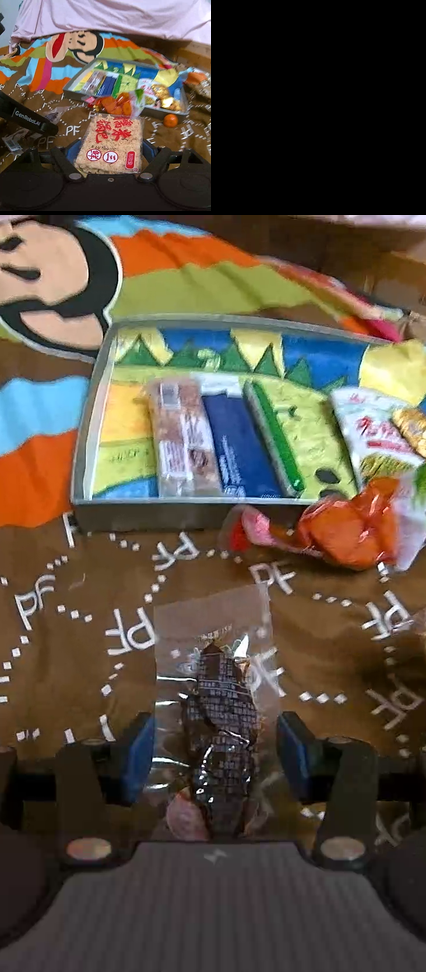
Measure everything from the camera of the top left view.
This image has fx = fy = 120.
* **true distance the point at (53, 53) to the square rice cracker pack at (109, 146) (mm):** 517
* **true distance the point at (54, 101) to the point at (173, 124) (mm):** 318
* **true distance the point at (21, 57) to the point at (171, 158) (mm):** 730
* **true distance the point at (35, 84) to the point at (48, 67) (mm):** 95
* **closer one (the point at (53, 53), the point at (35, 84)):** point at (35, 84)
